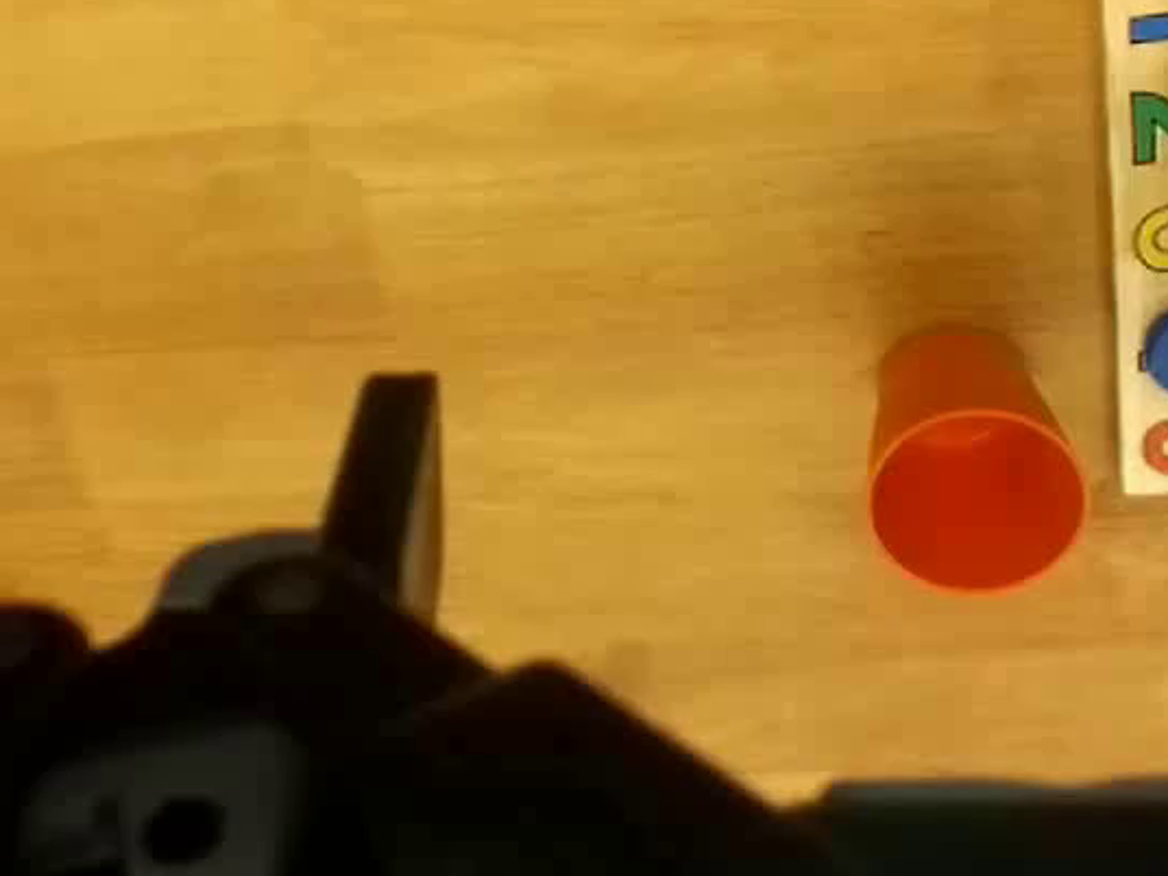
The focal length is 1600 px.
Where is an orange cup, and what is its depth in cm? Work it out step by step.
Position in the image: (970, 452)
Edge pixels: (899, 343), (1018, 580)
Size in pixels = sqrt((1018 - 899)^2 + (580 - 343)^2) = 265 px
True size ≈ 9.7 cm
Distance from the camera = focal length * true size / size in pixels = 1600 * 9.7 / 265 = 58.6 cm
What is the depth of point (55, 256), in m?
0.65
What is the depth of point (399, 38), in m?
0.59
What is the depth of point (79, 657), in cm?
10.6
